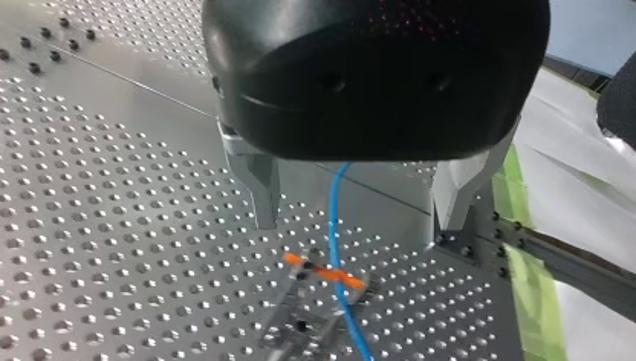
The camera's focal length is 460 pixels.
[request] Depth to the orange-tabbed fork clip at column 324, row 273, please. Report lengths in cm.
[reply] 38.9 centimetres
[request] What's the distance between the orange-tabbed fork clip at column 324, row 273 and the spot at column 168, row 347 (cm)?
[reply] 14.0 centimetres
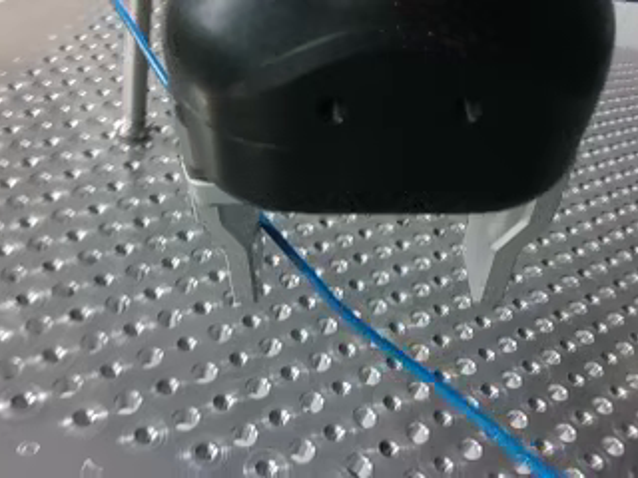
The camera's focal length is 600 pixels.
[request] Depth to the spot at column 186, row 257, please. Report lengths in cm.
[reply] 25.9 centimetres
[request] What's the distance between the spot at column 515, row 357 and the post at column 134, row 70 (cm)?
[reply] 22.2 centimetres
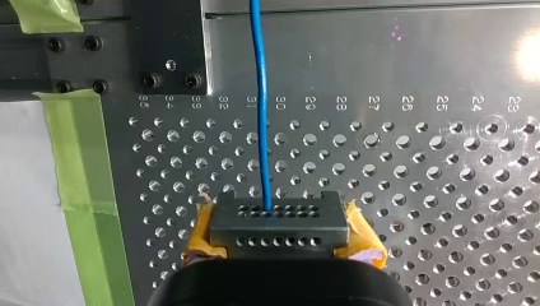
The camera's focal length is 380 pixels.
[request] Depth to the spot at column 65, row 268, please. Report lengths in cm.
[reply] 34.1 centimetres
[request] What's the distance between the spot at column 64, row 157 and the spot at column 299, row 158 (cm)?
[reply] 18.7 centimetres
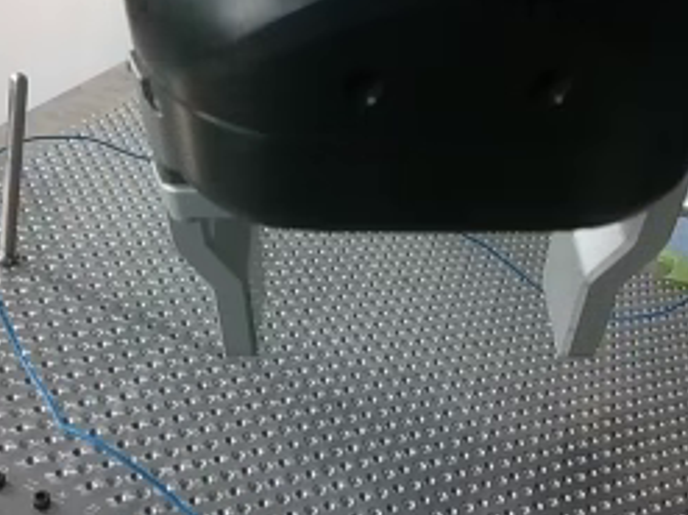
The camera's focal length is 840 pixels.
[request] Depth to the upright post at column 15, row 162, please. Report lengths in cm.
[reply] 62.8 centimetres
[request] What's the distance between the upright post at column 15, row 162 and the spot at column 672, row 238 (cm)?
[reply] 80.6 centimetres
